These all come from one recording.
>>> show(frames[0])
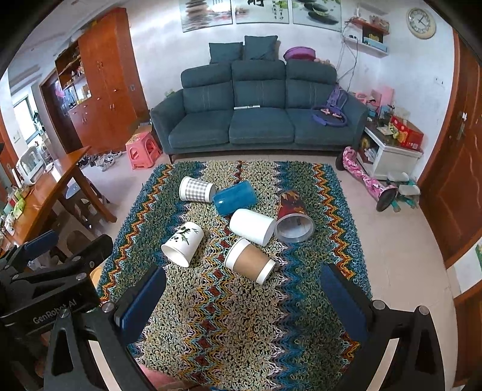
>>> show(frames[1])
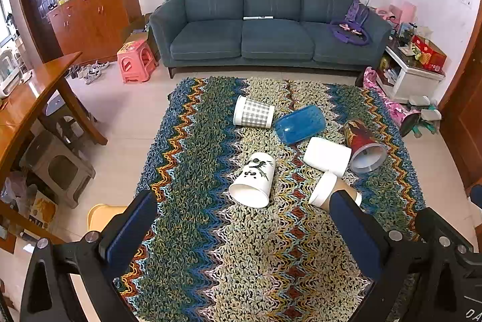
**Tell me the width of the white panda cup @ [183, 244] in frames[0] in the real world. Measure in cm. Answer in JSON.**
{"estimate_cm": 5.9}

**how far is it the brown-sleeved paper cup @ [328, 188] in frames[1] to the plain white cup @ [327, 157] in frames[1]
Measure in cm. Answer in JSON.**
{"estimate_cm": 7.8}

